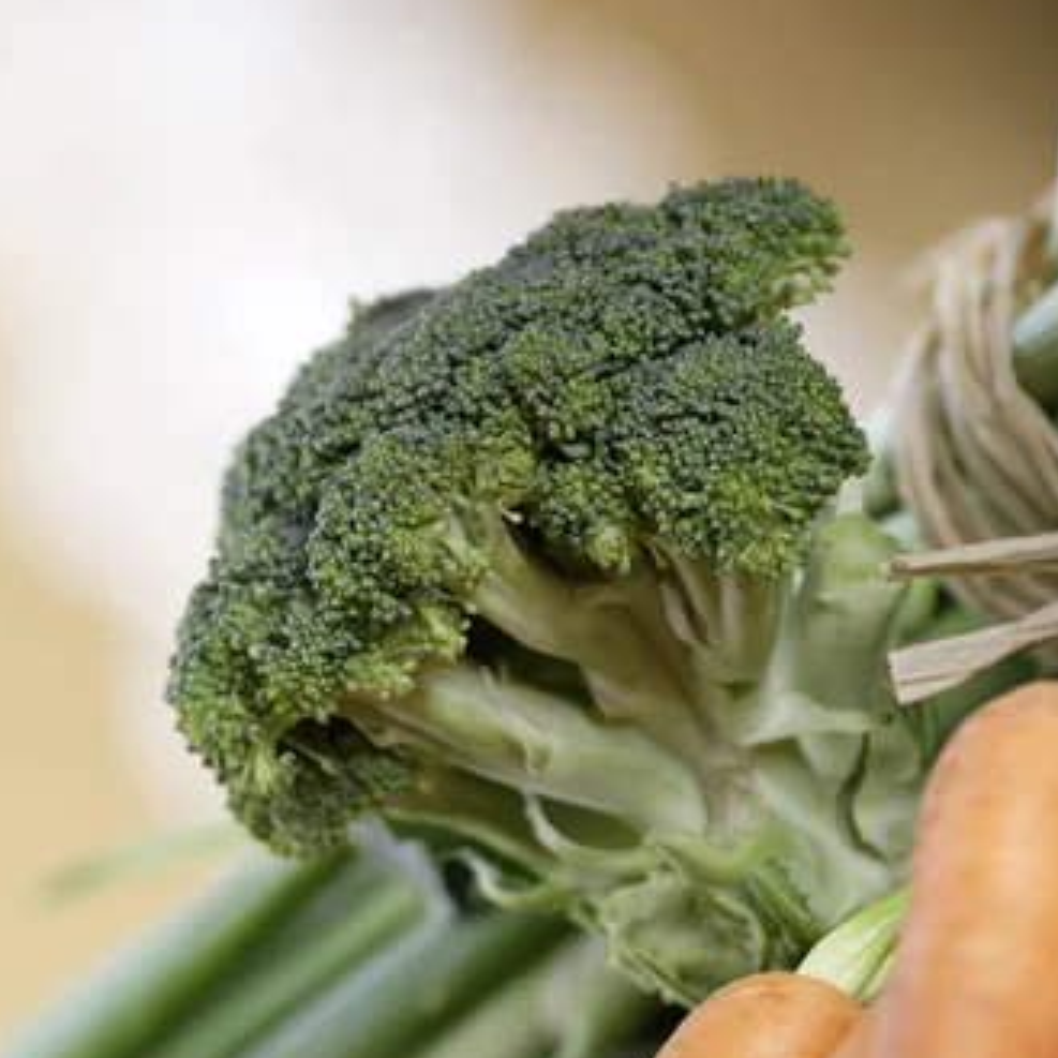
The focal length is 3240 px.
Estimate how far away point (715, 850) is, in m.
0.527
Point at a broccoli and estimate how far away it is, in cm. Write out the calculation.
Pixel: (577, 590)
Edge pixels: (493, 268), (680, 995)
Apparent span = √((680 - 493)² + (995 - 268)²) = 751 px
True span ≈ 12.2 cm
Distance = focal length · true span / apparent span = 3240 · 12.2 / 751 = 52.6 cm
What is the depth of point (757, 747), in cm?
54.3
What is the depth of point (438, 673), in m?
0.528
